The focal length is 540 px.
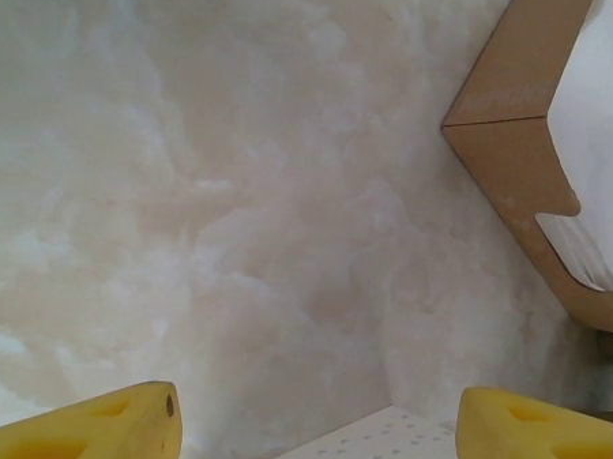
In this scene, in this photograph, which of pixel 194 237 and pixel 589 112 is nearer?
pixel 194 237

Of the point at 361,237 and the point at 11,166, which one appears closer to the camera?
the point at 11,166

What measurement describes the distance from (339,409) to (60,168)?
159 millimetres

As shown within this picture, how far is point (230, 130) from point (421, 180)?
112 mm

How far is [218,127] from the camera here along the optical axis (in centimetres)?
20.4

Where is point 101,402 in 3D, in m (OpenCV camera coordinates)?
(-0.031, 0.027, 0.083)

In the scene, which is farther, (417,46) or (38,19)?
(417,46)

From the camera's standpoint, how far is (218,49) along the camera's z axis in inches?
7.93

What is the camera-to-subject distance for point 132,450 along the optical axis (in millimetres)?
74

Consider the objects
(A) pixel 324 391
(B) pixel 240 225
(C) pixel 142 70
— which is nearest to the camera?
(C) pixel 142 70

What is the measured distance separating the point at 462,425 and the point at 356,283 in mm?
159

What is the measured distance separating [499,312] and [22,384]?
257 millimetres

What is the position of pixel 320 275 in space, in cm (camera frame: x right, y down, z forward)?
(0.6, 2.0, 23.7)

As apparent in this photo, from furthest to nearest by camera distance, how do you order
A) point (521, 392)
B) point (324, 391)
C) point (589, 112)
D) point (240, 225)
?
1. point (521, 392)
2. point (589, 112)
3. point (324, 391)
4. point (240, 225)

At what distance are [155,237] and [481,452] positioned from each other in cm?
13.9

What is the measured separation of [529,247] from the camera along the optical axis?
12.80 inches

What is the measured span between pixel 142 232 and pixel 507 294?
9.10 inches

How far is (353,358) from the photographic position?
252 millimetres

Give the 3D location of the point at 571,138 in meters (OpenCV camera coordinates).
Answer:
(0.142, -0.049, 0.283)

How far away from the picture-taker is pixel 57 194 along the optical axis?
0.17 meters

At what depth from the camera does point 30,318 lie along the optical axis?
6.63 inches

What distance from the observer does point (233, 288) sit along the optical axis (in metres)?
0.21

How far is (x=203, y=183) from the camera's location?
0.20 m
